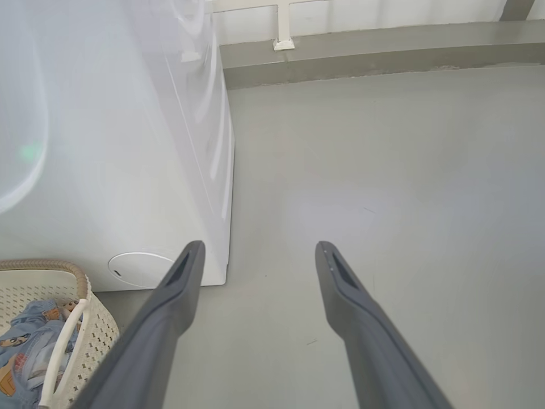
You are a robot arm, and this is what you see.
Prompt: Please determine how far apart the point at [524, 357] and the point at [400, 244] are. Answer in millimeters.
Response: 206

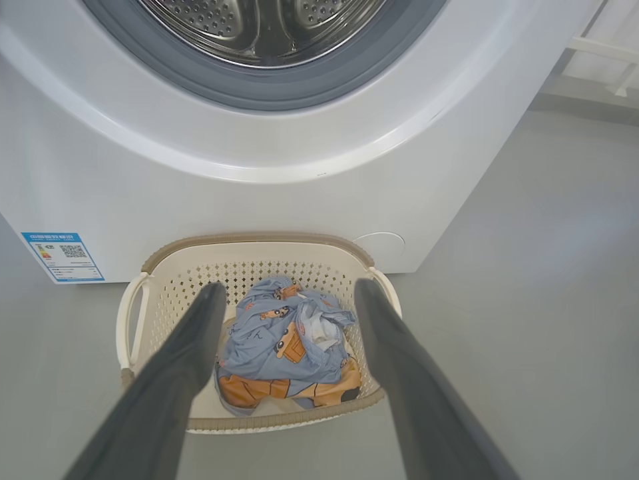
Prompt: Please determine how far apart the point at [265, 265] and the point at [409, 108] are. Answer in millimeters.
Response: 268

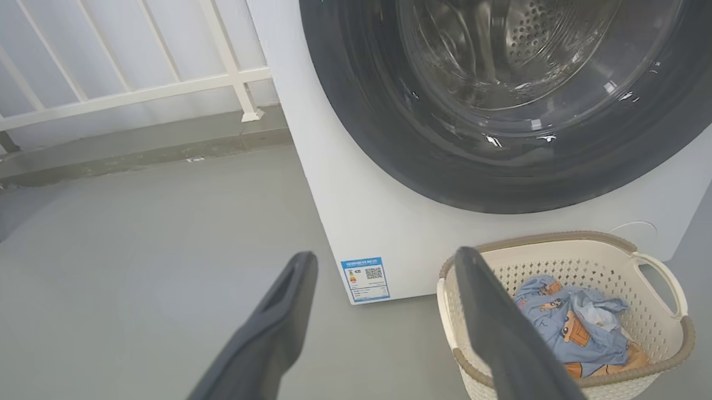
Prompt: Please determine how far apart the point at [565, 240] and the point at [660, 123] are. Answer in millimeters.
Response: 209

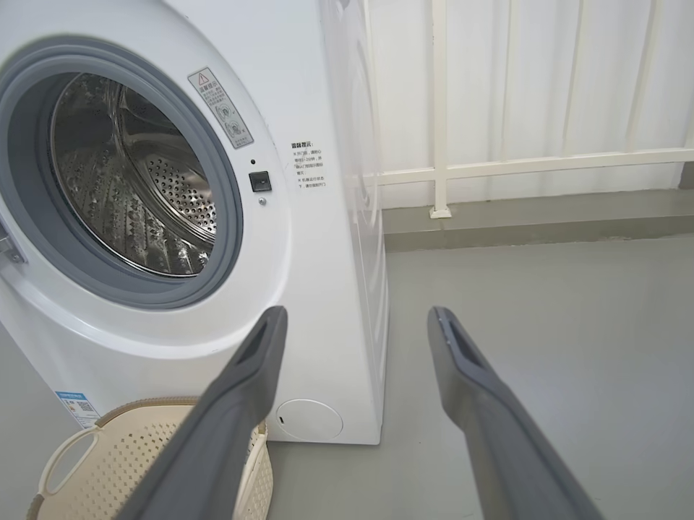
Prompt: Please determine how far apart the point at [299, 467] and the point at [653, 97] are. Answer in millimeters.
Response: 1313

